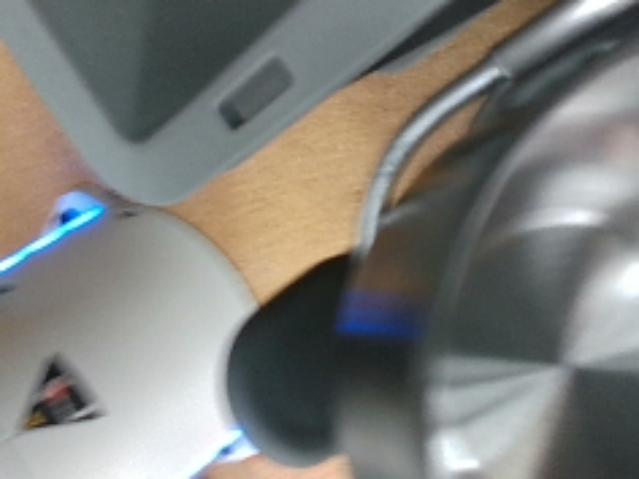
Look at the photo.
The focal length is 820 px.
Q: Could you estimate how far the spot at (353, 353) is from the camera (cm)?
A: It's about 14.3cm away.
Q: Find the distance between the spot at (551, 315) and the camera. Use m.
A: 0.178m.
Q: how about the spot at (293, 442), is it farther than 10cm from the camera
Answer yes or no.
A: yes
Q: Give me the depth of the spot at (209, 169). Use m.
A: Roughly 0.176m.
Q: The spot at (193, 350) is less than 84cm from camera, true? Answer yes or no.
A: yes
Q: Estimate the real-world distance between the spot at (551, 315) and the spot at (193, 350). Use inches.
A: Around 10.6in.
